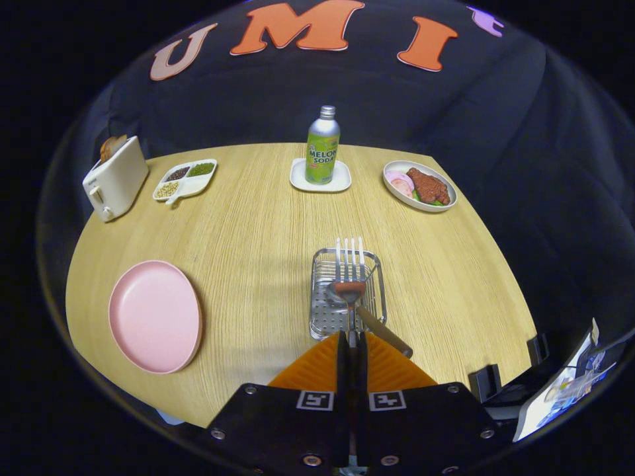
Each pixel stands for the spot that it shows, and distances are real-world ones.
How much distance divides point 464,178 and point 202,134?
101.4 cm

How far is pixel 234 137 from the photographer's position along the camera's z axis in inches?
25.36

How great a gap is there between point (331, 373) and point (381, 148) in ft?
2.56

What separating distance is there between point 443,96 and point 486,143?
25.8 centimetres

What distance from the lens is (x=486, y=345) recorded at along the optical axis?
218 millimetres

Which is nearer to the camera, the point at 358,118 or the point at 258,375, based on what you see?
the point at 258,375

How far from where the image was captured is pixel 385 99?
20.49 inches

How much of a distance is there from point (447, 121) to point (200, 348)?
933 millimetres

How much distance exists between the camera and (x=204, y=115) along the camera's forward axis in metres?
0.55

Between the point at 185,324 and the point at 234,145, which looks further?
the point at 234,145

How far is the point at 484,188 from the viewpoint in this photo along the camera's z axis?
1.959 feet

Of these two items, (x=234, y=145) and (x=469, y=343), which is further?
(x=234, y=145)

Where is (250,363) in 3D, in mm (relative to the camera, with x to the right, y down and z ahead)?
(-93, 177, 221)

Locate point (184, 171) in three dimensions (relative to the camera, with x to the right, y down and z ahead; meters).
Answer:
(-0.371, -0.206, 0.482)

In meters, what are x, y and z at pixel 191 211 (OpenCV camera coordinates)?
(-0.270, -0.065, 0.402)

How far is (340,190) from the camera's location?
46.3cm

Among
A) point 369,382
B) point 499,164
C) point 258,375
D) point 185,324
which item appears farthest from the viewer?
point 499,164

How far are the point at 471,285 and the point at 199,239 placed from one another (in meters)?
0.49

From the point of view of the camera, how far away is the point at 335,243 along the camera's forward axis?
0.36 metres

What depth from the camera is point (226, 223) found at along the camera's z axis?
1.263 feet

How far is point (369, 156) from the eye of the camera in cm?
59.8

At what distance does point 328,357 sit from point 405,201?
0.41 m

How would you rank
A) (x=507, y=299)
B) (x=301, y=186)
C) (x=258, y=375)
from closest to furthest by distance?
1. (x=258, y=375)
2. (x=507, y=299)
3. (x=301, y=186)
